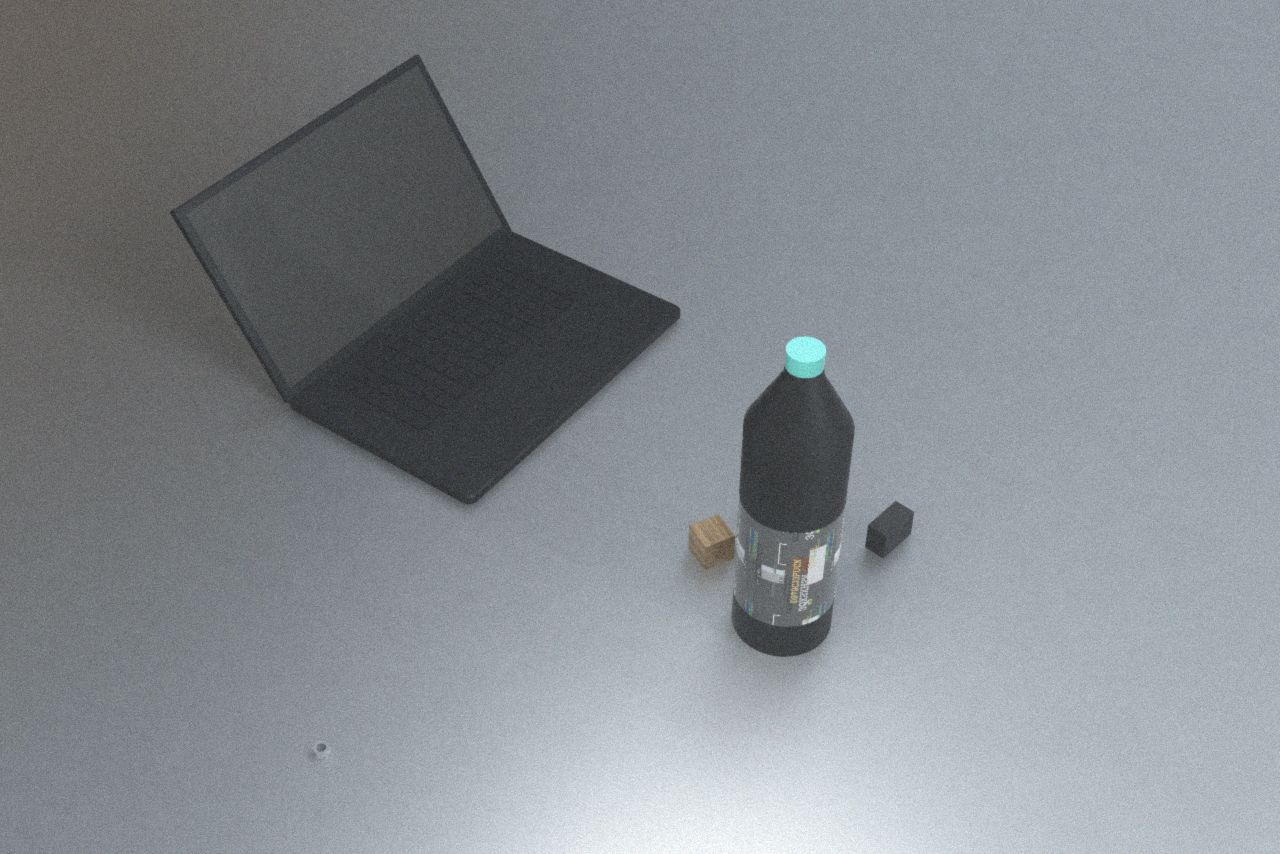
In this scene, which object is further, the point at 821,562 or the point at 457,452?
the point at 457,452

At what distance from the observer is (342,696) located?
1442mm

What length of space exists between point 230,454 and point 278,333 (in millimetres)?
130

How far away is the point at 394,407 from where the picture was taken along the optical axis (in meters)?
1.688

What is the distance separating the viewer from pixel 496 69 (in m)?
2.175

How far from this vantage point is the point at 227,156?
79.91 inches

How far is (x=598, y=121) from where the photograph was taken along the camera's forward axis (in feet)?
6.850

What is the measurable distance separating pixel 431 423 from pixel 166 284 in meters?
0.387

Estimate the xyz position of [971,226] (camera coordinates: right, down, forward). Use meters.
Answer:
(0.375, -0.227, 1.933)

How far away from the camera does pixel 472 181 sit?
187.1 cm

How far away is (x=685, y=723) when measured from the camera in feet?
4.669

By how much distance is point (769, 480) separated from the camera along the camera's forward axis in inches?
52.72

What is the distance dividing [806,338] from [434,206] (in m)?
0.655

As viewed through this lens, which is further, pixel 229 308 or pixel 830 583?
pixel 229 308

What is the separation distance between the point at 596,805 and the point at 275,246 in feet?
2.196

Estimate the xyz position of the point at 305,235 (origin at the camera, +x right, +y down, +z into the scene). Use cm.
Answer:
(-33.7, -19.3, 171.9)

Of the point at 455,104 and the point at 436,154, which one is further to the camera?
the point at 455,104
